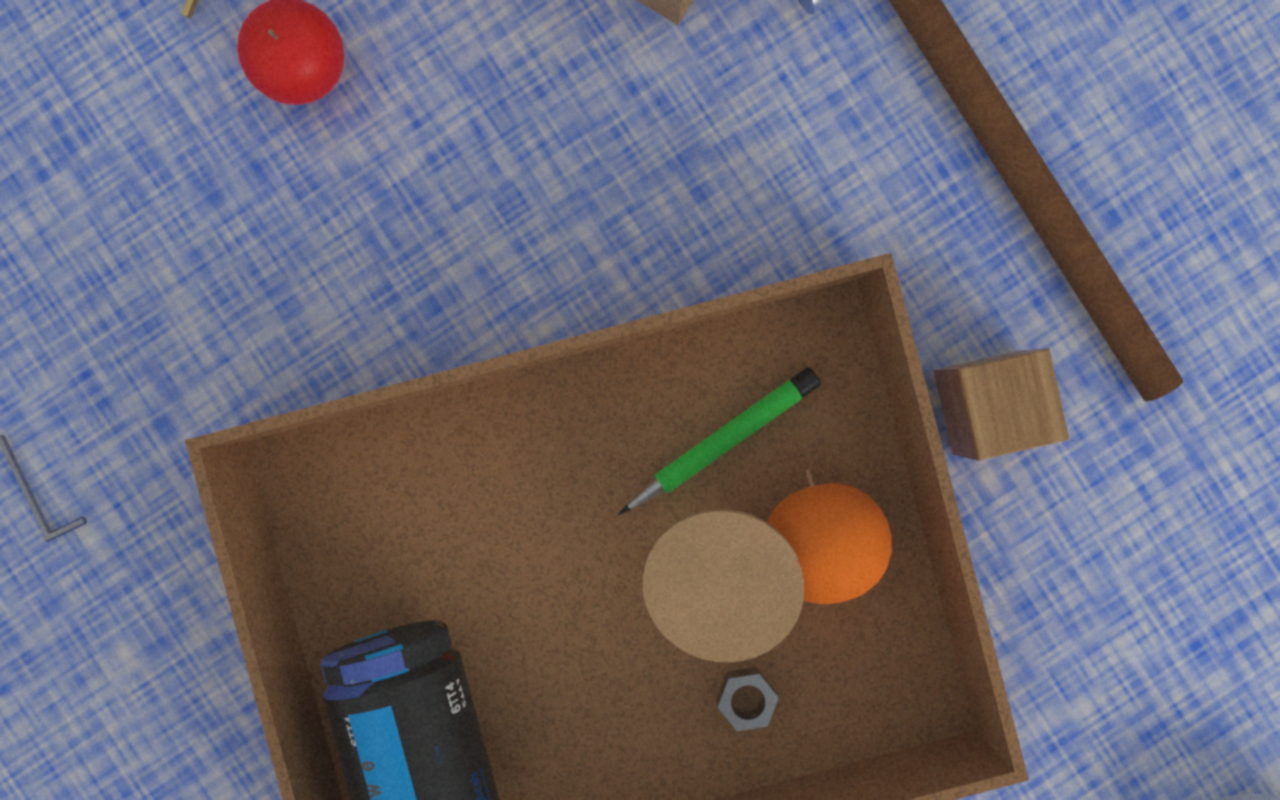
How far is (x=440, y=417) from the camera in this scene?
0.677 m

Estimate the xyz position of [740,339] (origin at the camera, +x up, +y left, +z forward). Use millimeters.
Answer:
(37, -61, 677)

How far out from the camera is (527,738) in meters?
0.680

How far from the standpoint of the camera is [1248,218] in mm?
678

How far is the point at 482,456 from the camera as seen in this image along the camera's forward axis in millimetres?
678

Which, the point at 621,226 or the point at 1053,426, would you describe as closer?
the point at 1053,426

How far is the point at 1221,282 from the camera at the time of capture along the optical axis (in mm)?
679

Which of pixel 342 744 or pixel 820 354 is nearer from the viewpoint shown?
pixel 342 744

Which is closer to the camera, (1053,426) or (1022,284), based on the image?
(1053,426)

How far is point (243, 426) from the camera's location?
1.986ft

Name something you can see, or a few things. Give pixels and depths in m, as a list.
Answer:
- cube (1001,404): 0.627 m
- jar (406,717): 0.602 m

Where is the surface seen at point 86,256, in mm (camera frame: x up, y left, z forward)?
(88, 340, 678)

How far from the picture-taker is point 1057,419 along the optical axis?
62.7 cm

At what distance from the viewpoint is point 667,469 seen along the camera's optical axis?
66.6 centimetres

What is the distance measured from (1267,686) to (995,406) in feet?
0.855

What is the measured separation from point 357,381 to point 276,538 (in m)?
0.108

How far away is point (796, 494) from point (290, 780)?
0.324 meters

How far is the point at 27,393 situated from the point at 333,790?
0.307m
